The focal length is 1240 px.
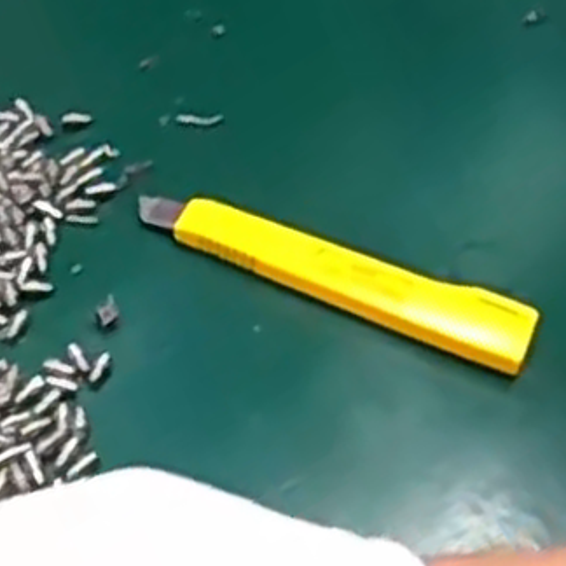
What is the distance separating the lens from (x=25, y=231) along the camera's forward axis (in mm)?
397

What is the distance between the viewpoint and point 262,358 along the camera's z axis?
383 millimetres

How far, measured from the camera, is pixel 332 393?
380mm

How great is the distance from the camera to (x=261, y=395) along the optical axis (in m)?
0.377

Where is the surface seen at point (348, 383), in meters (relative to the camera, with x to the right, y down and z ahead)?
(0.019, 0.030, 0.381)

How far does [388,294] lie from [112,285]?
0.086 m

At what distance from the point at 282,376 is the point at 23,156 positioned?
0.117 metres

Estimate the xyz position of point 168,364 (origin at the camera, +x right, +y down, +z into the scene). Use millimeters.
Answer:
(-35, 24, 378)

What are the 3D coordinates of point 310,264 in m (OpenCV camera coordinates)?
(0.008, -0.006, 0.387)

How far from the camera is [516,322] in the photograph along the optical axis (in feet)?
1.257

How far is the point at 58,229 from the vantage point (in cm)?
39.9

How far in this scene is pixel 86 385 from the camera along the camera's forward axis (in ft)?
1.209

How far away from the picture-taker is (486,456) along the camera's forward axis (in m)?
0.378

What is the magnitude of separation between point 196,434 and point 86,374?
0.121ft

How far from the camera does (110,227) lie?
0.402m
